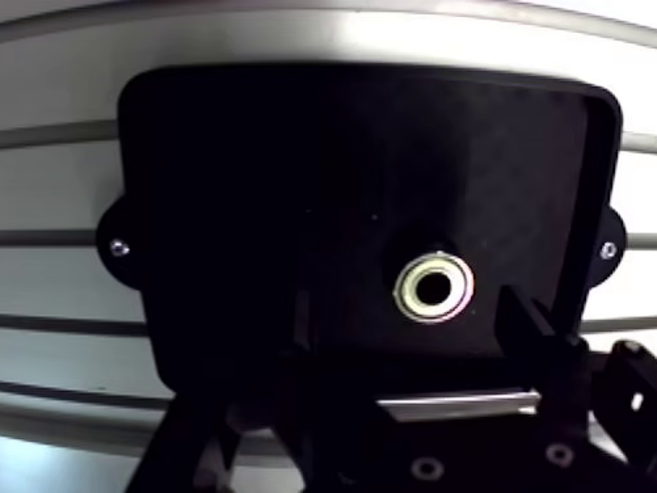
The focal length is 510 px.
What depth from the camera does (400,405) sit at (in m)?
0.255

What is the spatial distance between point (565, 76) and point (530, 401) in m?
0.175

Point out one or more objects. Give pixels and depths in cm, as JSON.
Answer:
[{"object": "bearing", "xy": [436, 285], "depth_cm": 21.8}]

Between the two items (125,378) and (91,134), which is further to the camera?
(125,378)

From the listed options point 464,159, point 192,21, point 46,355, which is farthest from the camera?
point 46,355

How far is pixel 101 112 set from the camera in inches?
7.52

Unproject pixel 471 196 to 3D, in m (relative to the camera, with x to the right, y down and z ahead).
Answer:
(0.060, -0.021, 0.205)

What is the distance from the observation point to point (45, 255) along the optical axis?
219 millimetres

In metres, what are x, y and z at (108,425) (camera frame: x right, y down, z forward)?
(-0.131, 0.107, 0.266)

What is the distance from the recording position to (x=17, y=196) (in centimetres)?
20.6

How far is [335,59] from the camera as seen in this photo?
0.609 ft

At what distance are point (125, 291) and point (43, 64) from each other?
113mm

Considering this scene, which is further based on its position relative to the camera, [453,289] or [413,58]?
[453,289]

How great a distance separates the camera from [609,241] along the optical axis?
20.9 centimetres

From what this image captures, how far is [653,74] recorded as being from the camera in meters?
0.184

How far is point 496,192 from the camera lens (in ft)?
0.669

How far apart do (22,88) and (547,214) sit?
23.9 cm

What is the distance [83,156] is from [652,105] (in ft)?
0.844
